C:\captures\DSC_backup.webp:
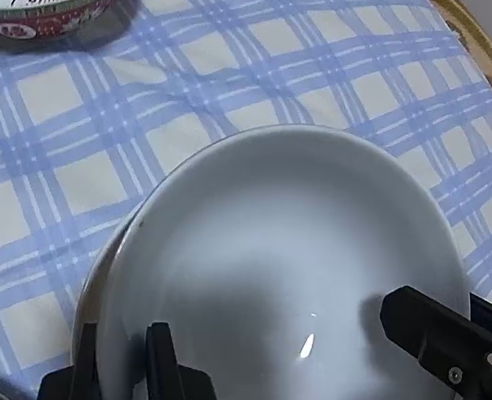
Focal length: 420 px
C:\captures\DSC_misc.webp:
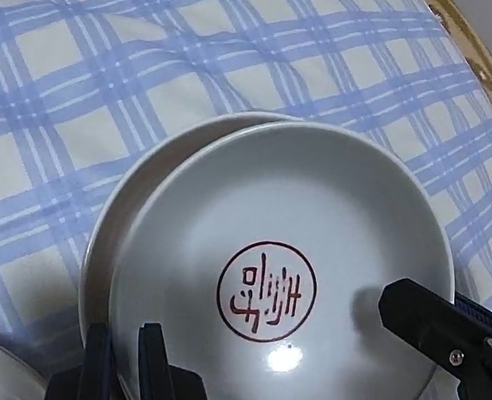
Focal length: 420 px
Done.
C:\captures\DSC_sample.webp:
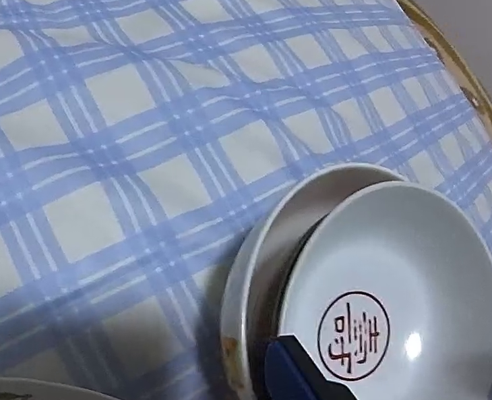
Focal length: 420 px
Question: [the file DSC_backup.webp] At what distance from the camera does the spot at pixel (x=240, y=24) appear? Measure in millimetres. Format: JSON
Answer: {"answer_mm": 258}

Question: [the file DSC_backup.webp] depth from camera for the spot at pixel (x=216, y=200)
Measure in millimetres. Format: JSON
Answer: {"answer_mm": 123}

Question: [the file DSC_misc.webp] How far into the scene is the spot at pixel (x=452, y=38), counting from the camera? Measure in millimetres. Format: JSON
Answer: {"answer_mm": 385}

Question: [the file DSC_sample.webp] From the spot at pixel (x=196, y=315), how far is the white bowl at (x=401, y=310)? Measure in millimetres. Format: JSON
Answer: {"answer_mm": 100}

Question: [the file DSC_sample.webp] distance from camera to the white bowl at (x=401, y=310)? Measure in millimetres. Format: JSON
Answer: {"answer_mm": 189}

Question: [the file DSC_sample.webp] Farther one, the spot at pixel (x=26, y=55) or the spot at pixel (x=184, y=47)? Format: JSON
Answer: {"answer": "spot at pixel (x=184, y=47)"}

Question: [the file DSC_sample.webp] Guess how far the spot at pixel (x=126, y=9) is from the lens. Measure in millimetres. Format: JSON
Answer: {"answer_mm": 246}

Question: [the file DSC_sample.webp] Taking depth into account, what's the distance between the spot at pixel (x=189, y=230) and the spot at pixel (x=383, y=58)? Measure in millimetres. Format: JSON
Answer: {"answer_mm": 247}

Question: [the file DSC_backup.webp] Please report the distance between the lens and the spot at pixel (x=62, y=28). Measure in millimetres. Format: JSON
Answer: {"answer_mm": 197}

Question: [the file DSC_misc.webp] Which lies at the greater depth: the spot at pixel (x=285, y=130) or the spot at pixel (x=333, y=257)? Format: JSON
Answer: {"answer": "spot at pixel (x=333, y=257)"}

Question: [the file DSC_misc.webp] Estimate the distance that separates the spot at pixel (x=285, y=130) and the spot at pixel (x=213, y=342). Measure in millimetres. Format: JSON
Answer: {"answer_mm": 80}

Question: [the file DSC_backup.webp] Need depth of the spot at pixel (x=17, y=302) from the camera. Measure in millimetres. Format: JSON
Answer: {"answer_mm": 161}

